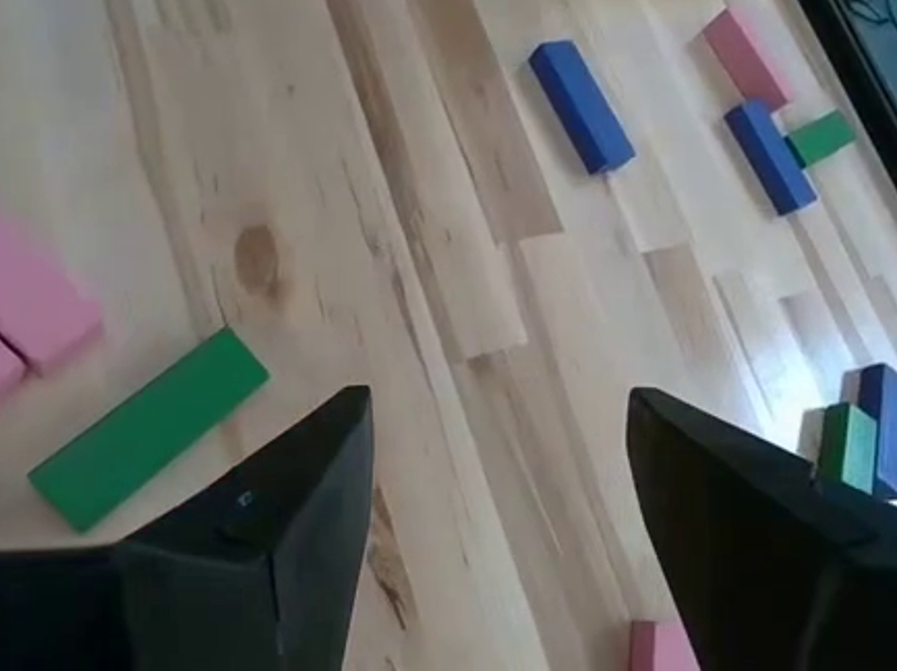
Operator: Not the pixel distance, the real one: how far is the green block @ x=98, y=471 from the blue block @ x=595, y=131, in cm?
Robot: 27.3 centimetres
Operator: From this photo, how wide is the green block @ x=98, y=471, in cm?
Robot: 2.3 centimetres
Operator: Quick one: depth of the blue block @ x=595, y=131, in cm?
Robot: 35.2 centimetres
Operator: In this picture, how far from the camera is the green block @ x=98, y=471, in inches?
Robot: 8.0 inches
